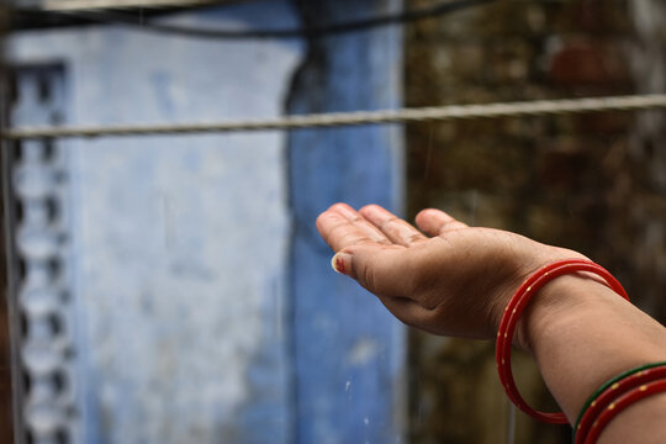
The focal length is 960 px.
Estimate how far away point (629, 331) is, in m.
0.38
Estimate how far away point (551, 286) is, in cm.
40.8
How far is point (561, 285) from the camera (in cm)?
40.6
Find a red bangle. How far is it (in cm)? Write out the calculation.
Pixel: (518, 311)
Endpoints: (507, 395), (569, 259)
Span in the image = √((569 - 507)² + (395 - 259)²) = 149 px
True span ≈ 6.3 cm
Distance from the camera = focal length · true span / span in the image = 960 · 6.3 / 149 = 40.6 cm
